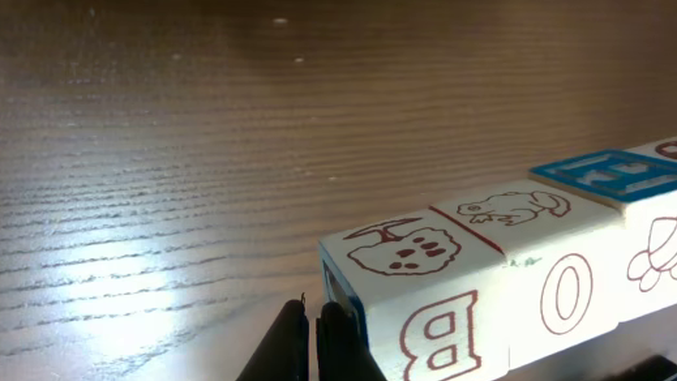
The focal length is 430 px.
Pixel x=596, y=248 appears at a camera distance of 0.094 meters.
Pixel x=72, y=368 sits 0.173 meters from the camera.
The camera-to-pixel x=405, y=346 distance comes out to 0.083 meters.
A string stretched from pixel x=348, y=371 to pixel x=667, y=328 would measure 0.550 meters.
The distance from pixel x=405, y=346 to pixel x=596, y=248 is 0.047 meters.
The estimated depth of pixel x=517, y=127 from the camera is 0.258 meters.
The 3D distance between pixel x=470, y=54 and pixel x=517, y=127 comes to 0.062 meters.
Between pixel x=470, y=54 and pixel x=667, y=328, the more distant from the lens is pixel x=667, y=328.
